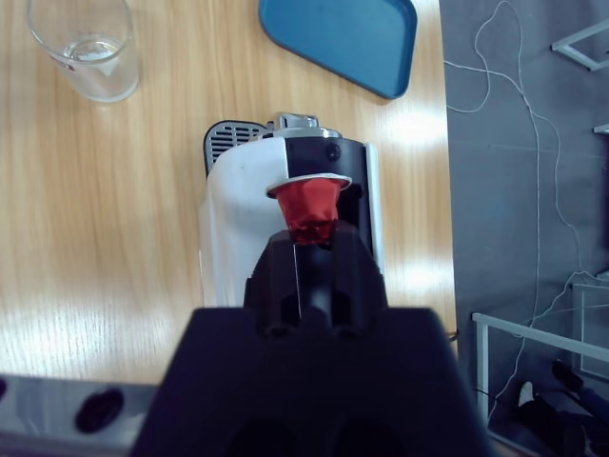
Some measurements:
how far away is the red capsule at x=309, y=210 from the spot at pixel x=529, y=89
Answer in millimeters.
~2499mm
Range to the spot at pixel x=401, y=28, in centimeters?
I'd say 43.5cm.
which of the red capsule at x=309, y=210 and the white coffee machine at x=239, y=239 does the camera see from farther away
The white coffee machine is farther.
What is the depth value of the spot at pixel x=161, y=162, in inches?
Its depth is about 11.9in.
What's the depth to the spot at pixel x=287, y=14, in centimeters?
Approximately 35.4cm.
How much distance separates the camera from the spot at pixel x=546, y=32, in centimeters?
Looks like 194.9cm.
